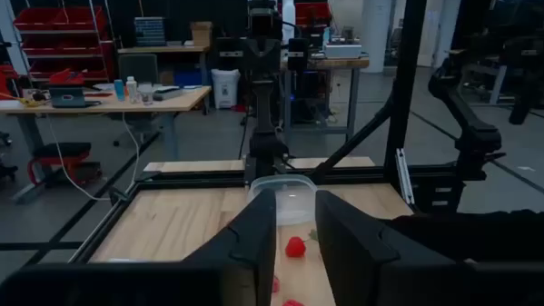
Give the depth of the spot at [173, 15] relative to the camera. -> about 409 cm
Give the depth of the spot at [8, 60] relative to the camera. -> about 260 cm
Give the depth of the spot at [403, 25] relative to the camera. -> about 68 cm
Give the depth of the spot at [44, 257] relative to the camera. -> about 178 cm
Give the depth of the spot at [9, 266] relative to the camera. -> about 171 cm
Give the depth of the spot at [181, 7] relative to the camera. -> about 405 cm
